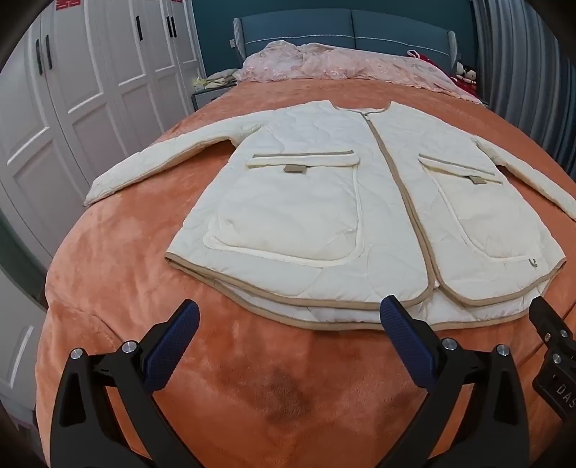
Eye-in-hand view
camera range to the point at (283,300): 6 in
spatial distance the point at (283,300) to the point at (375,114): 20 in
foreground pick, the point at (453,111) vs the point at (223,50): The point at (453,111)
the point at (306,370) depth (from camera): 6 in
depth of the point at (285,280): 7 in
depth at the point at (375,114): 18 in
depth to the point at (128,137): 38 in
